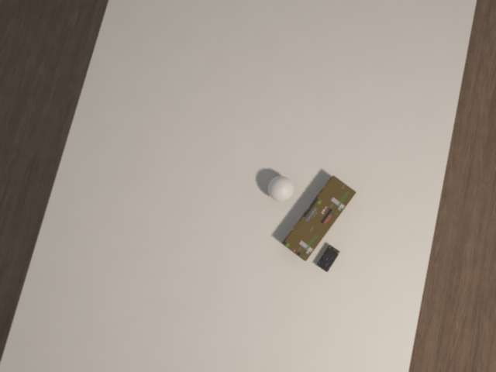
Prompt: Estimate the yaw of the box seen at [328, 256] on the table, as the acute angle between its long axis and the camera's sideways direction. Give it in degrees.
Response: 56

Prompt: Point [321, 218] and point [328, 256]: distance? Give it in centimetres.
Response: 8.5

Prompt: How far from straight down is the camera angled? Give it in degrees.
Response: 7

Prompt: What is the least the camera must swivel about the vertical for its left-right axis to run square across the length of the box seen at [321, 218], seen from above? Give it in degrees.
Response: 37

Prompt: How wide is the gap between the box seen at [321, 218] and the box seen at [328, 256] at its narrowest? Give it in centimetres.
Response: 2.4

